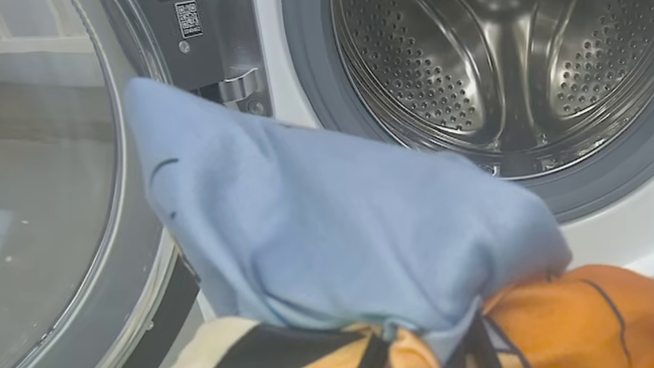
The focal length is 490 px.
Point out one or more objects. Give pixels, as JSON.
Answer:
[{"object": "clothes", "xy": [363, 247]}]

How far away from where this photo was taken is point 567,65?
1.219 ft

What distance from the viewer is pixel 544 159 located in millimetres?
402

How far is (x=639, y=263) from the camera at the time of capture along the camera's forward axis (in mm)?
383

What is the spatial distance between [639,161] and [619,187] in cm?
2.5

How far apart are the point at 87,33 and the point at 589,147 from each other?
345mm

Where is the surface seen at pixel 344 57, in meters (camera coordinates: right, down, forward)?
(0.015, -0.095, 0.395)

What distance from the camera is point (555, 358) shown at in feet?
0.31

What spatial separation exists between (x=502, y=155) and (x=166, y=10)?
27.1cm

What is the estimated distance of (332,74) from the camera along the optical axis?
39.0cm

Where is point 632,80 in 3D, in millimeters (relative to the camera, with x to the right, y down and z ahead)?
(232, -82, 350)

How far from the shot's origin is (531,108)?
395 mm

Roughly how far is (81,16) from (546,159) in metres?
0.33

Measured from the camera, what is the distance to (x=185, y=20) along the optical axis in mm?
338

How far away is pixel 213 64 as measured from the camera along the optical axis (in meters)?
0.36
